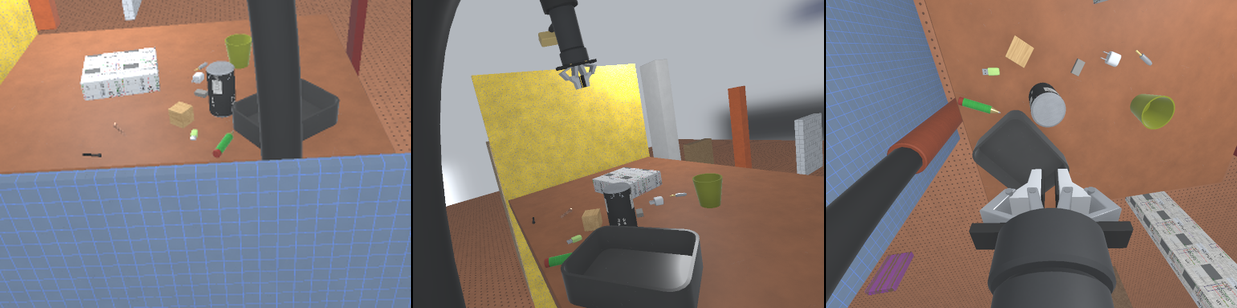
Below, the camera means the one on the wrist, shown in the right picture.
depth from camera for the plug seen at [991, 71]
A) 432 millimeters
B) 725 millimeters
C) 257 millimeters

A) 432 millimeters

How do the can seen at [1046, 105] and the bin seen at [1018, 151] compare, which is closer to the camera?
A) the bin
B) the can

B) the can

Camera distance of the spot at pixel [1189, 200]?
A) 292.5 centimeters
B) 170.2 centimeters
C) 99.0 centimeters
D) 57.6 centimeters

B) 170.2 centimeters

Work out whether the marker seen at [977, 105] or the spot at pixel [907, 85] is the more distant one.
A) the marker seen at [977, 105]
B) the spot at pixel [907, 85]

B) the spot at pixel [907, 85]

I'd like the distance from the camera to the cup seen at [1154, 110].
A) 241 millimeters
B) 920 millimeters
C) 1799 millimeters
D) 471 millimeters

D) 471 millimeters

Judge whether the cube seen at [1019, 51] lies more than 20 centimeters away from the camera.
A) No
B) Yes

B) Yes

